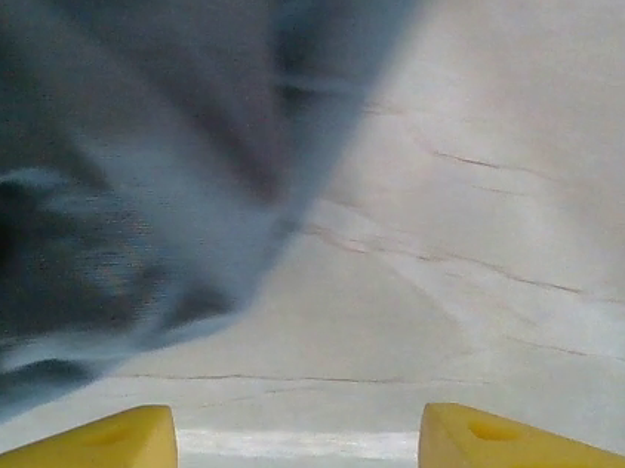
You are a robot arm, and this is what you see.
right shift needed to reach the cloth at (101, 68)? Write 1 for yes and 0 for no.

0

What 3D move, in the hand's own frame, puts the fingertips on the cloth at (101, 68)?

3.9 cm left, 4.7 cm up and 4.9 cm forward

